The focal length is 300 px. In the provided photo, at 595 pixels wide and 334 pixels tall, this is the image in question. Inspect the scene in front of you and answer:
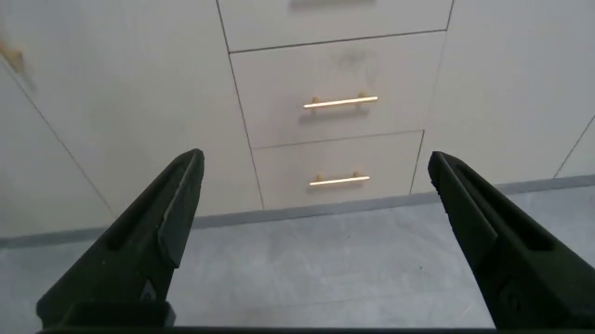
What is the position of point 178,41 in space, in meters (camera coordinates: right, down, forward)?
(-0.200, -0.213, 0.515)

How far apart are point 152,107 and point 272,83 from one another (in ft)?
0.80

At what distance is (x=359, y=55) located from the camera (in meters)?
0.57

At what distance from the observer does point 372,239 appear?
86.3 centimetres

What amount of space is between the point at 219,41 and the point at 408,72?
0.36 m

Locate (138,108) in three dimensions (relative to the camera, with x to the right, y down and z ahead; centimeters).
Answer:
(-31.3, -11.5, 59.8)

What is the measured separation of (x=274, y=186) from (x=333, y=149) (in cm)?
19.2

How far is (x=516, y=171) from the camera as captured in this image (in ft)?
2.76

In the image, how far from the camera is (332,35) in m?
0.54

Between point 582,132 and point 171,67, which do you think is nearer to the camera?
point 171,67

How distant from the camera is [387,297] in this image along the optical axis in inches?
30.35

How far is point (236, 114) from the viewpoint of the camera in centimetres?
63.0

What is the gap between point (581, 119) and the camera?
732mm

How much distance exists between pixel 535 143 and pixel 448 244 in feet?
1.13

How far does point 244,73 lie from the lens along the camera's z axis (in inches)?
22.60

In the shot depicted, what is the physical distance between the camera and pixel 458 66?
1.963 feet

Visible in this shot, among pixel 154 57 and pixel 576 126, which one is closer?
pixel 154 57

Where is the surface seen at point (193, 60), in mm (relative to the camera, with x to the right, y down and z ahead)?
(-182, -188, 539)

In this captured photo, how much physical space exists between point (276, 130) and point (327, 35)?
227 millimetres

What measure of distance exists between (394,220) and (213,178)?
0.53 m
